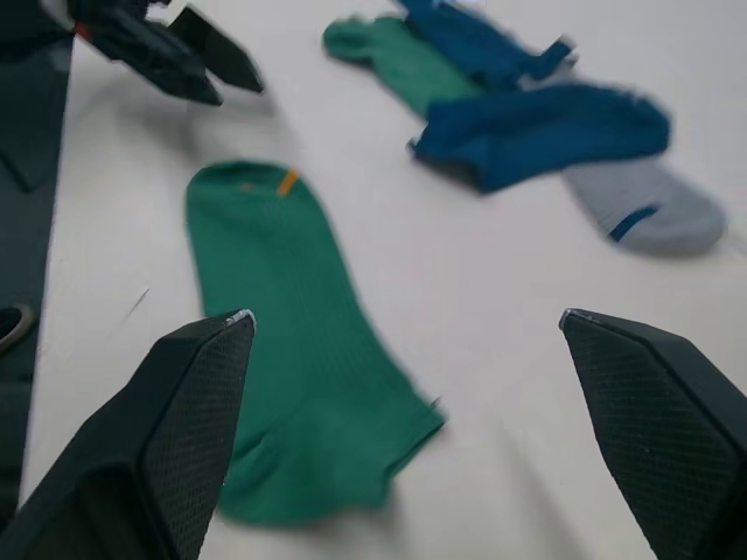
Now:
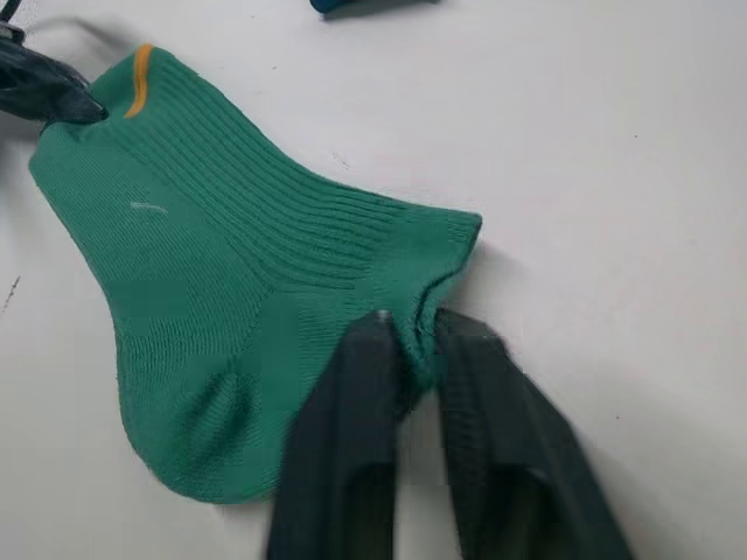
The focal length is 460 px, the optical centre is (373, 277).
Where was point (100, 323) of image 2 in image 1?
hidden
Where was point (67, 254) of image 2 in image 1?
[182, 288]
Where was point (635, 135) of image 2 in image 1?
hidden
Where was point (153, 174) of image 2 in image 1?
[267, 260]
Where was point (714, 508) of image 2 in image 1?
out of view
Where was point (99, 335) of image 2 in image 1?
hidden
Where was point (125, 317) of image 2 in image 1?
hidden
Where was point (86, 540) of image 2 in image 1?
hidden
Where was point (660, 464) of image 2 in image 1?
out of view
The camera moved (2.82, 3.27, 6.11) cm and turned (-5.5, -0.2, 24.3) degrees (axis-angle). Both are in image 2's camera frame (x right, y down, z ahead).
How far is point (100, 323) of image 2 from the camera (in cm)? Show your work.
In image 1: hidden, so can't triangulate
Depth by eye: about 15.3 cm
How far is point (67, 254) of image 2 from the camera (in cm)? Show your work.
In image 1: (182, 288)
Lens distortion: small
With the camera's turn undone = (182, 288) rotated by (5.5, 0.2, -24.3) degrees = (197, 322)
Disparity in x = 197 - 67 = 130 px
Pixels from centre = 197 - 373 = -176 px
Depth = (focal length * move right - pixels from centre * move ahead) / disparity = (460 * 2.82 - (-176) * 6.11) / 130 = (1297.2 - (-1075.36)) / 130 = 2372.56 / 130 = 18.3 cm
